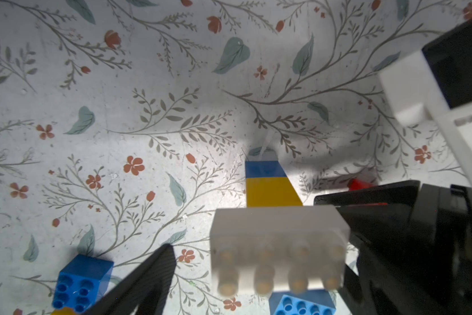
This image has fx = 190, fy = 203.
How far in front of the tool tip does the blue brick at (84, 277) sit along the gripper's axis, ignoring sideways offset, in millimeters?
34
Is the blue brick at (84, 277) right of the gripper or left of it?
left
